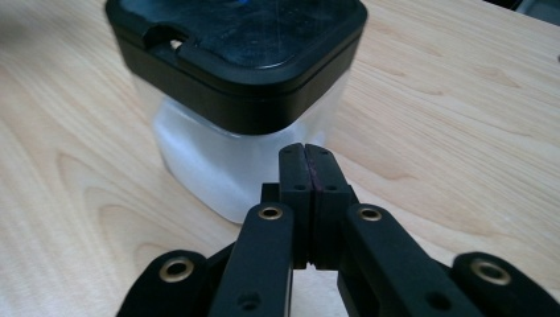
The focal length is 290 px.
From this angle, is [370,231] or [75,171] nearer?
[370,231]

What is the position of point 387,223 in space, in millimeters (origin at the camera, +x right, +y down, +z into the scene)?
(26, 16, 69)

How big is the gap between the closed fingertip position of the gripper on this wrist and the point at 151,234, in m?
0.08

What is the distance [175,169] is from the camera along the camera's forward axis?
0.14 metres

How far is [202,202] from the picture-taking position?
145 mm

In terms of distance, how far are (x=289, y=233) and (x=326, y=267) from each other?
0.02 meters

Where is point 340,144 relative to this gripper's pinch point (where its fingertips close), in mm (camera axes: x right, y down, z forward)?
(29, -15, 67)

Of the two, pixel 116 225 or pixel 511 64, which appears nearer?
pixel 116 225

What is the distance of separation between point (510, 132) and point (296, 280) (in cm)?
18.8

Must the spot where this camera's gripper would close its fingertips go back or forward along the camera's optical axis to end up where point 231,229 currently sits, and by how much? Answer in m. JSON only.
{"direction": "forward", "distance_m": 0.025}

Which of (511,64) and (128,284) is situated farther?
(511,64)

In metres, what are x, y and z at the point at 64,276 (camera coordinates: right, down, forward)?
(-0.089, 0.049, 0.118)

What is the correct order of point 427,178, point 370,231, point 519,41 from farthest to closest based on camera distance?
point 519,41, point 427,178, point 370,231

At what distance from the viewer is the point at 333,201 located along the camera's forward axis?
0.08 metres

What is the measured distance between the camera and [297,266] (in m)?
0.08

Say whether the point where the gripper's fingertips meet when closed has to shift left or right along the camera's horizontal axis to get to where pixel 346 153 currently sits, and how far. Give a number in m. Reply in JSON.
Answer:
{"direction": "right", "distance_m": 0.032}

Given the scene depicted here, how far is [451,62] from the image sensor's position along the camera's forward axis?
0.835 ft

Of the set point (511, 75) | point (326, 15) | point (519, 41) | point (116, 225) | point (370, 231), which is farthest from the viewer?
point (519, 41)

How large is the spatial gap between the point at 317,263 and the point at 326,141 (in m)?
0.11

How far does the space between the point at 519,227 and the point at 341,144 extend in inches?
4.12

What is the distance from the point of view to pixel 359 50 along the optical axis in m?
0.25

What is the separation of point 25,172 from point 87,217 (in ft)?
0.15

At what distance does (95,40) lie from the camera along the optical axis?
0.751 feet

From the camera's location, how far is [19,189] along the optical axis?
0.14 m

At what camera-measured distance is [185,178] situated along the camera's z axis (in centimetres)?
14.1

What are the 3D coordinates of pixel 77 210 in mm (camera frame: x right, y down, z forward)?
(-97, 25, 137)

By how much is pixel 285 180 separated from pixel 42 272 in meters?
0.11
